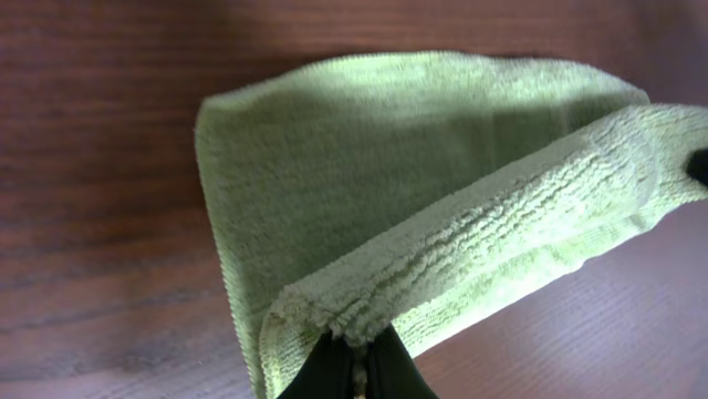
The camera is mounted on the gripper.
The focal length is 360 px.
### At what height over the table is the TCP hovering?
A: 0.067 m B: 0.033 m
A

